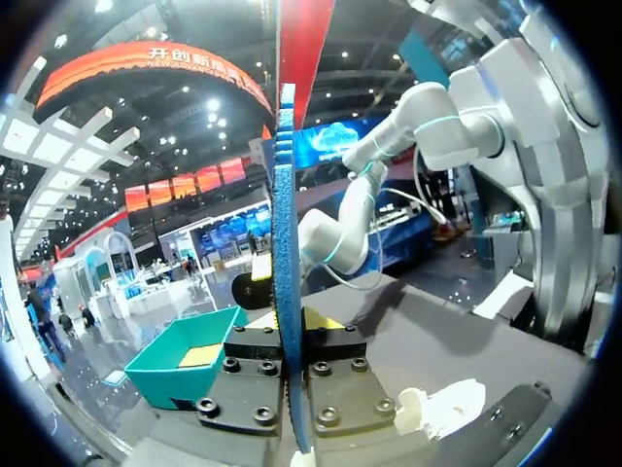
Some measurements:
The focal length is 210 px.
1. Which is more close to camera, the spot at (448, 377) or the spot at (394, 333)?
The spot at (448, 377)
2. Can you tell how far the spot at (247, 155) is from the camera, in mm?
About 5594 mm
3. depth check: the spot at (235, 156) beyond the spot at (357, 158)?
Yep
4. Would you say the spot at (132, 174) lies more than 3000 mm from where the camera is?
Yep
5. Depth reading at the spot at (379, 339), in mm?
About 474 mm
